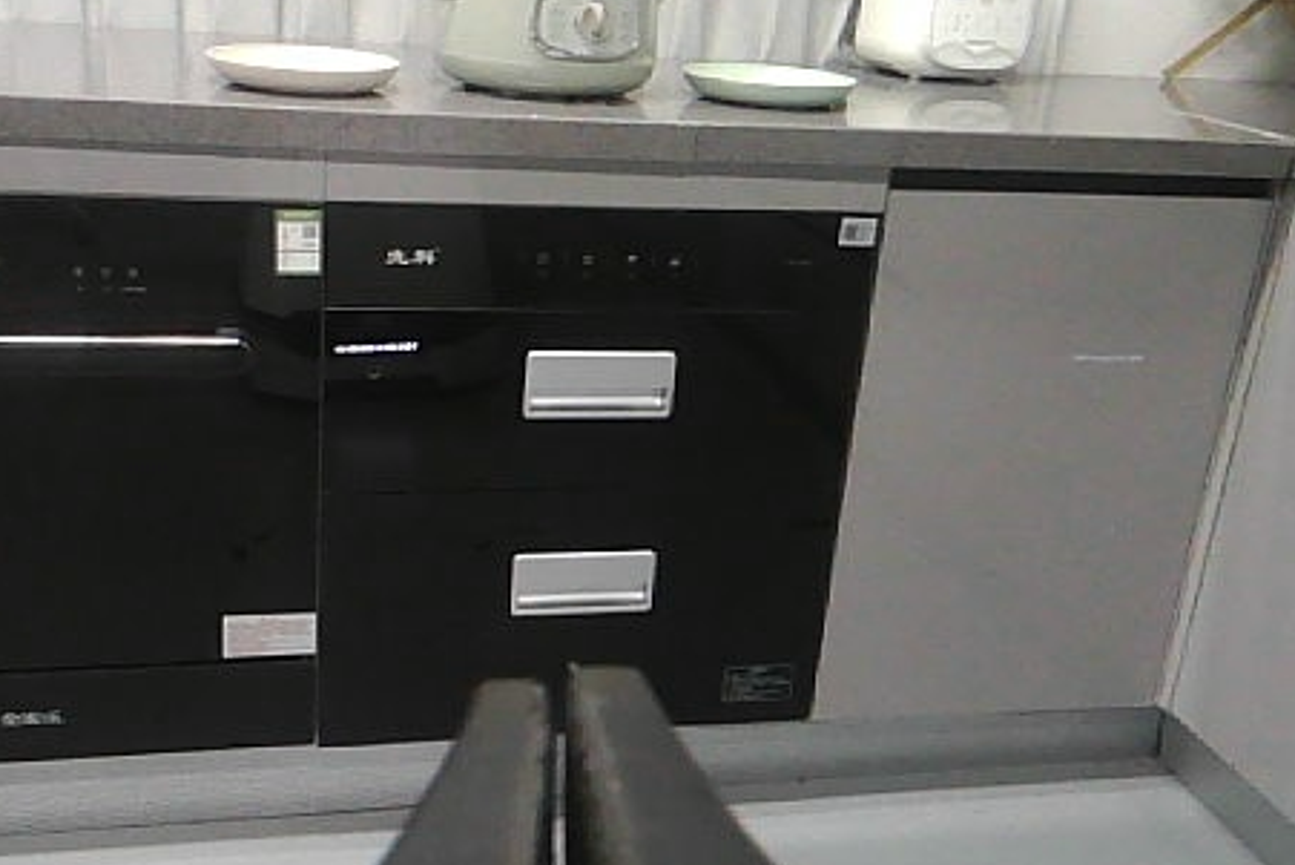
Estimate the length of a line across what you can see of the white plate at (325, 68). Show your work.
Actual size ≈ 17.5 cm
Opposite edges: (219, 68), (394, 68)
Apparent size = 394 − 219 = 175 px
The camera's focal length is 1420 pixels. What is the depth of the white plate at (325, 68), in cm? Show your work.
Distance from the camera = focal length × actual size ÷ apparent size = 1420 × 17.5 ÷ 175 = 142.0 cm
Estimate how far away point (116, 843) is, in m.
1.58
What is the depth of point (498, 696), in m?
0.12
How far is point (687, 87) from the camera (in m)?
1.67
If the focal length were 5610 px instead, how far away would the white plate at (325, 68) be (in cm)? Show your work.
Distance from the camera = focal length × actual size ÷ apparent size = 5610 × 17.5 ÷ 175 = 561.0 cm
